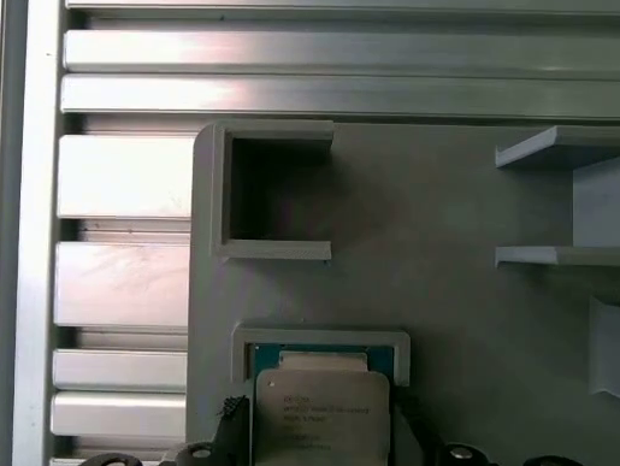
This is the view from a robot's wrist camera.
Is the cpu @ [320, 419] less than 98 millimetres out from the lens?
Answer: Nope.
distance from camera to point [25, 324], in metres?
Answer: Roughly 0.173 metres.
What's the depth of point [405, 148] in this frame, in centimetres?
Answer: Approximately 17.1 centimetres.
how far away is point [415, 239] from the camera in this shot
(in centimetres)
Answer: I'd estimate 17.0 centimetres.
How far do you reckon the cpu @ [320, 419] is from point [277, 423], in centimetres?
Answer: I'd say 1.4 centimetres.
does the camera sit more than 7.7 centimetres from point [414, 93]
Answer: Yep.
